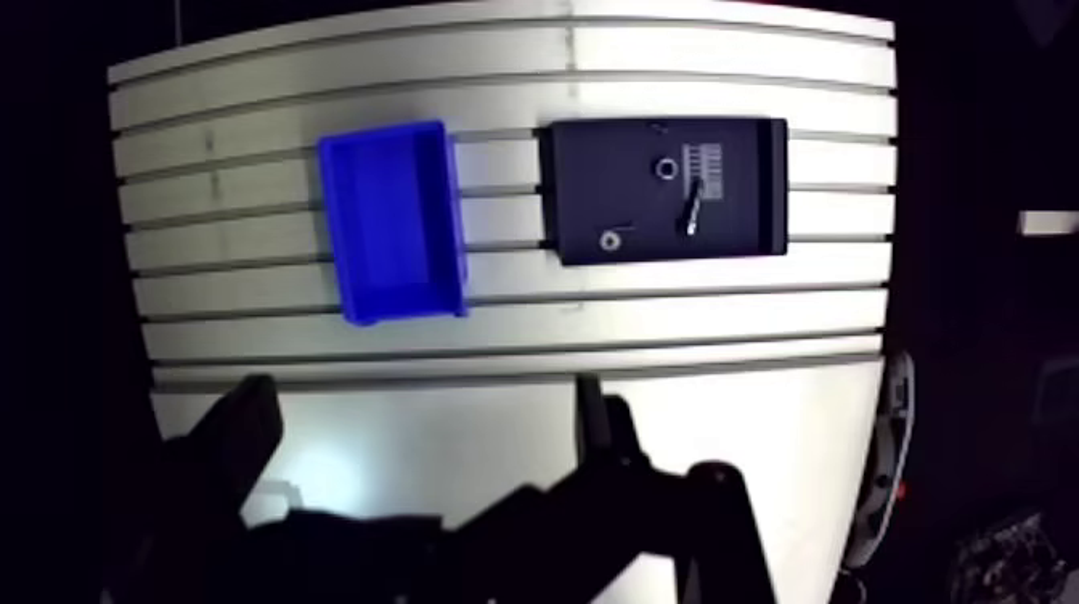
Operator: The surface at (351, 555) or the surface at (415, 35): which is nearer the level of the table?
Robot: The surface at (415, 35)
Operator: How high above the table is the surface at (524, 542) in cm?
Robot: About 46.6 cm
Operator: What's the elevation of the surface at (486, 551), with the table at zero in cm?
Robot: About 46.9 cm
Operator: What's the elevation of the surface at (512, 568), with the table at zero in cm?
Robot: About 47.1 cm
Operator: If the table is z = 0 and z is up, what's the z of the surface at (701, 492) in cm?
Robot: About 44.9 cm
